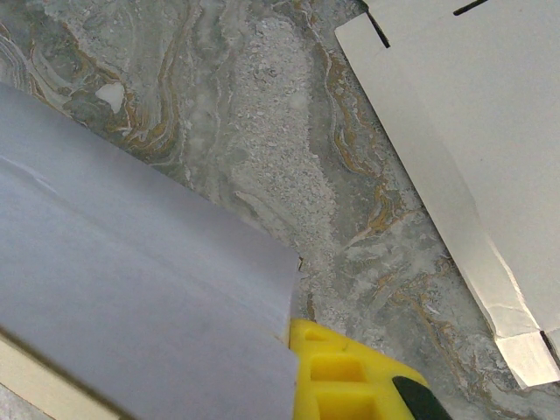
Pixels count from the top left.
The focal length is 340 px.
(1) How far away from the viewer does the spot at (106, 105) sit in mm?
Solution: 232 mm.
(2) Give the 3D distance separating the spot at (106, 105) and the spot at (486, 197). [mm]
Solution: 253 mm.
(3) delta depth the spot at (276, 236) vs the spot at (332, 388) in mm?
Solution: 160 mm.
